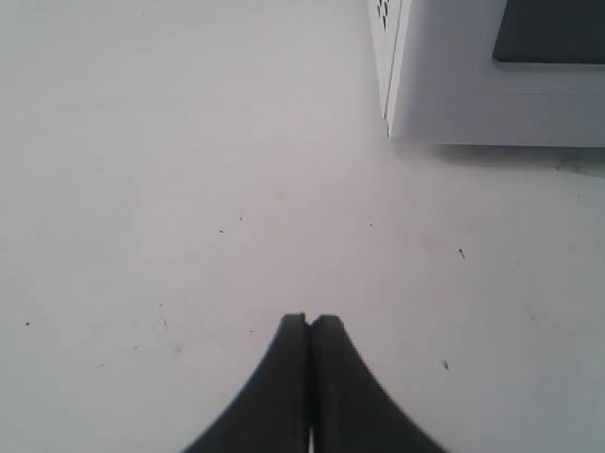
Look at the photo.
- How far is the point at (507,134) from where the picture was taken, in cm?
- 35.3 cm
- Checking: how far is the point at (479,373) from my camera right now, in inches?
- 10.2 in
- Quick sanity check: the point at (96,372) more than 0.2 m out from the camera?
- yes
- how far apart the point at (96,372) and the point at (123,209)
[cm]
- 11.5 cm
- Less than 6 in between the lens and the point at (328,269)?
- no
